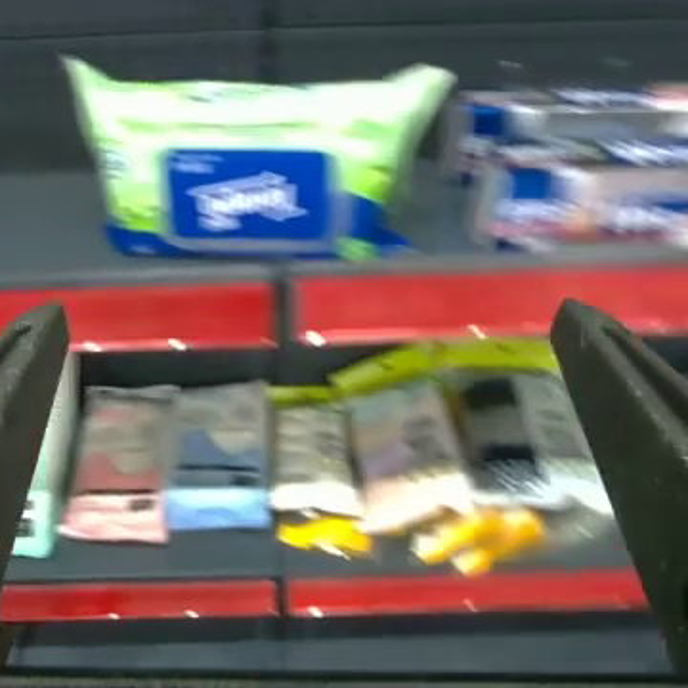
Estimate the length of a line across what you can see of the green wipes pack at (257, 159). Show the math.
Physical span: about 17.7 cm
Endpoints: (96, 156), (405, 162)
Span in pixels = sqrt((405 - 96)^2 + (162 - 156)^2) = 309 px
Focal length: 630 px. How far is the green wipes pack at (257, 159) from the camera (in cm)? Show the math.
Distance = focal length * physical span / span in pixels = 630 * 17.7 / 309 = 36.1 cm
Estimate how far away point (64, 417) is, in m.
0.748
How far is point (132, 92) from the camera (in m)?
0.346
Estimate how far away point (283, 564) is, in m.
0.694
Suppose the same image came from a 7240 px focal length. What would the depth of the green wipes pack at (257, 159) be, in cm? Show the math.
Distance = focal length * physical span / span in pixels = 7240 * 17.7 / 309 = 414.7 cm
